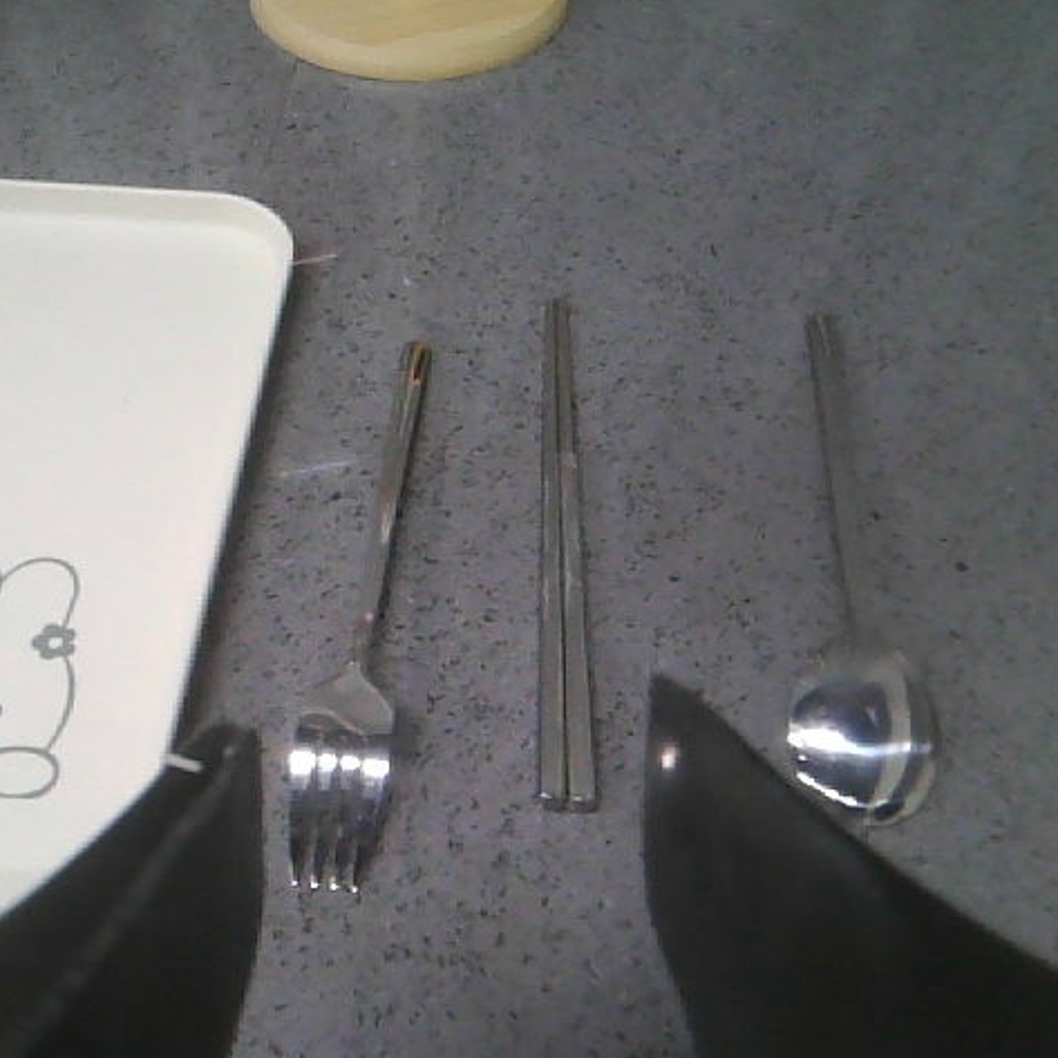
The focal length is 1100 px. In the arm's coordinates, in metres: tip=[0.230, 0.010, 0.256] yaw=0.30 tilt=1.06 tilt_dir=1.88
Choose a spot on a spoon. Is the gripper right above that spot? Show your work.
Spoon: at (860, 723)
Spot straight below the gripper: below the image
Error right in the image ≈ 0.099 m
Error up in the image ≈ 0.088 m
Image right, in the arm's axes = (cos(yaw), sin(yaw)) = (cos(0.30), sin(0.30)) = (0.955, 0.296)
Image up, in the arm's axes = (-sin(yaw), cos(yaw)) = (-0.296, 0.955)
Move = error right × image right + error up × image up = 0.099 × (0.955, 0.296) + 0.088 × (-0.296, 0.955) = (0.068, 0.113) m
New position = tip + move = (0.230, 0.010) + (0.068, 0.113) = (0.298, 0.123) m
Length of the move = √(0.068² + 0.113²) = 0.132 m
Lined up (within 0.02 m)? 0.132 ≥ 0.02, so no
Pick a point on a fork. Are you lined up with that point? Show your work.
Fork: at (338, 768)
Spot straight below the gripper: below the image
Error right in the image ≈ -0.033 m
Error up in the image ≈ 0.073 m
Image right, in the arm's axes = (cos(yaw), sin(yaw)) = (cos(0.30), sin(0.30)) = (0.955, 0.296)
Image up, in the arm's axes = (-sin(yaw), cos(yaw)) = (-0.296, 0.955)
Move = error right × image right + error up × image up = -0.033 × (0.955, 0.296) + 0.073 × (-0.296, 0.955) = (-0.053, 0.060) m
New position = tip + move = (0.230, 0.010) + (-0.053, 0.060) = (0.177, 0.070) m
Length of the move = √((-0.053)² + 0.060²) = 0.080 m
Lined up (within 0.02 m)? 0.080 ≥ 0.02, so no
